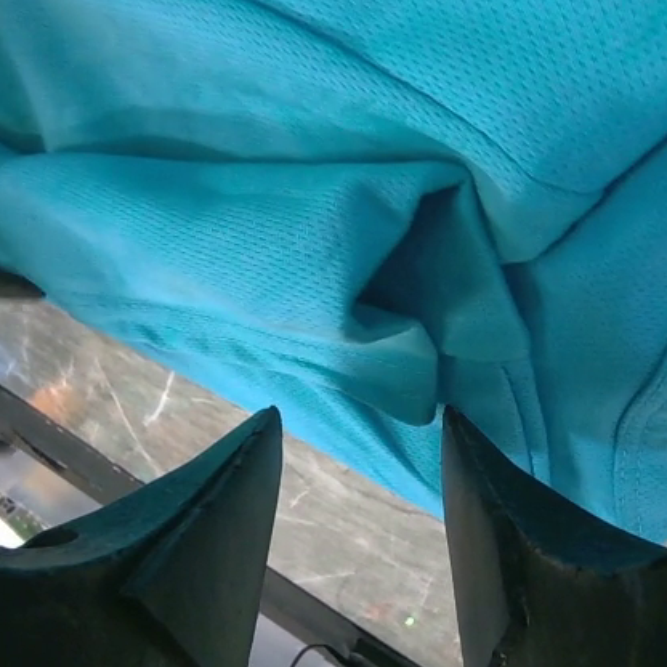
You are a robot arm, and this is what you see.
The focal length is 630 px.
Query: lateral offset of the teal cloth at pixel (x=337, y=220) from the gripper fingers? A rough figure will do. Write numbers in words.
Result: Two millimetres left
